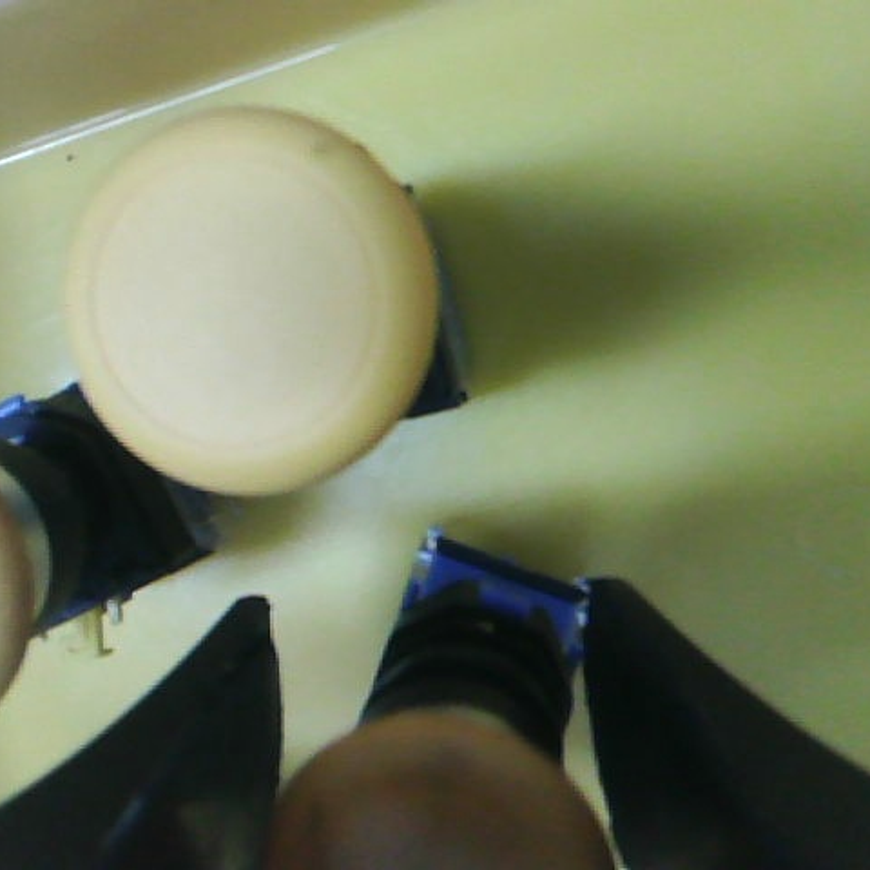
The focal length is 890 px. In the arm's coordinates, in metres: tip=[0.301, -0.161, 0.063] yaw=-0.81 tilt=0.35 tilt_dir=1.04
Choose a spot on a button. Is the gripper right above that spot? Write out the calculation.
Button: at (446, 789)
Going straight down, the gripper lands at: (445, 659)
Gap right in the image ≈ 0.004 m
Gap up in the image ≈ -0.001 m
Image right, in the arm's axes = (cos(yaw), sin(yaw)) = (cos(-0.81), sin(-0.81)) = (0.689, -0.724)
Image up, in the arm's axes = (-sin(yaw), cos(yaw)) = (0.724, 0.689)
Move = gap right × image right + gap up × image up = 0.004 × (0.689, -0.724) + (-0.001) × (0.724, 0.689) = (0.002, -0.004) m
Goal = tip + move = (0.301, -0.161) + (0.002, -0.004) = (0.303, -0.165) m
Distance to move = √(0.002² + (-0.004)²) = 0.004 m
Lined up (within 0.02 m)? 0.004 < 0.02, so yes
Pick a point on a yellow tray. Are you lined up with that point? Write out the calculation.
Yellow tray: at (754, 272)
Going straight down, the gripper lands at: (445, 659)
Gap right in the image ≈ 0.052 m
Gap up in the image ≈ 0.054 m
Image right, in the arm's axes = (cos(yaw), sin(yaw)) = (cos(-0.81), sin(-0.81)) = (0.689, -0.724)
Image up, in the arm's axes = (-sin(yaw), cos(yaw)) = (0.724, 0.689)
Move = gap right × image right + gap up × image up = 0.052 × (0.689, -0.724) + 0.054 × (0.724, 0.689) = (0.075, 0.000) m
Goal = tip + move = (0.301, -0.161) + (0.075, 0.000) = (0.376, -0.161) m
Distance to move = √(0.075² + 0.000²) = 0.075 m
Lined up (within 0.02 m)? 0.075 ≥ 0.02, so no
